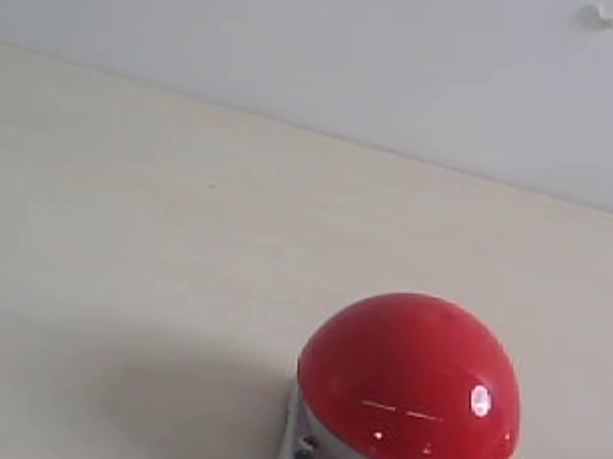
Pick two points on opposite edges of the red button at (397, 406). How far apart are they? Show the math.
Actual span ≈ 8.7 cm
Edge pixels: (289, 400), (519, 414)
Span in pixels = sqrt((519 - 289)^2 + (414 - 400)^2) = 230 px
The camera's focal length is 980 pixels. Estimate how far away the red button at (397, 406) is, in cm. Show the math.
Depth = focal length * actual span / span in pixels = 980 * 8.7 / 230 = 37.1 cm
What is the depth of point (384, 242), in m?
0.575
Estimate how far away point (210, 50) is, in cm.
64.5
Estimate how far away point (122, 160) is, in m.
0.568
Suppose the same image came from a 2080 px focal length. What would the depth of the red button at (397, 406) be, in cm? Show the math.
Depth = focal length * actual span / span in pixels = 2080 * 8.7 / 230 = 78.7 cm
